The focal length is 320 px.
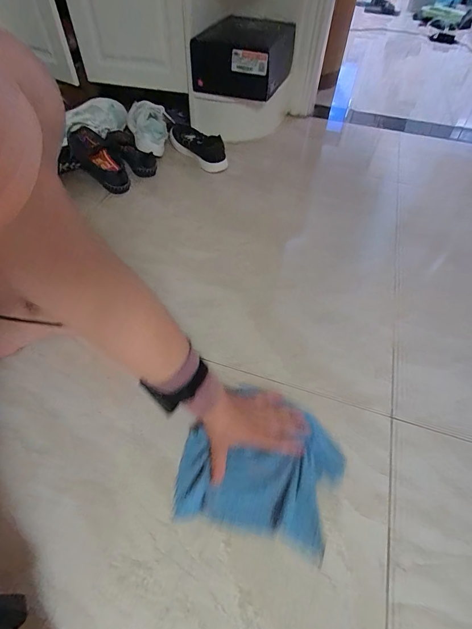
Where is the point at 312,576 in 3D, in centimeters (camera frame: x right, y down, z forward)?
(9.7, 33.2, 40.7)

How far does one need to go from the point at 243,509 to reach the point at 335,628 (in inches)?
6.30

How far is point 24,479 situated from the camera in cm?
46.4

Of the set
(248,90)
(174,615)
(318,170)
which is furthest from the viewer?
(318,170)

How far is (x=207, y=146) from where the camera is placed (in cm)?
99.8

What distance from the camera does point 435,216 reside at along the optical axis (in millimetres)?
1076

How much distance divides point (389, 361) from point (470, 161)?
3.078 ft

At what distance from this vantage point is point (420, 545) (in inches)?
16.92

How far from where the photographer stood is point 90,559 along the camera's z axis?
0.412m

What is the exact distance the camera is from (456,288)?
2.274 ft

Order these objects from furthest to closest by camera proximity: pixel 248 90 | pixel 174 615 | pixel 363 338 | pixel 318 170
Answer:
pixel 318 170, pixel 248 90, pixel 363 338, pixel 174 615

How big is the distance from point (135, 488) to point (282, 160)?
0.965m

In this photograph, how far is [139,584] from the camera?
1.305 feet

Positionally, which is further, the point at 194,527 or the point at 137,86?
the point at 137,86

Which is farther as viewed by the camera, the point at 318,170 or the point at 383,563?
the point at 318,170

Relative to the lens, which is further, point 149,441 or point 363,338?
point 363,338

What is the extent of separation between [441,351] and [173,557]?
57.0 centimetres

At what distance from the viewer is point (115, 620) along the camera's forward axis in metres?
0.376

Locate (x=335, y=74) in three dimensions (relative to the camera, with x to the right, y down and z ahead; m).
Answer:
(0.458, -1.109, 1.484)

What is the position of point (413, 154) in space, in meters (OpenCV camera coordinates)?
(0.621, -0.557, 1.124)

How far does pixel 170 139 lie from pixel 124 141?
5.59 inches

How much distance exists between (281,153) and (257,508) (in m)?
0.981

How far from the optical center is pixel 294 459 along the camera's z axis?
0.483 m
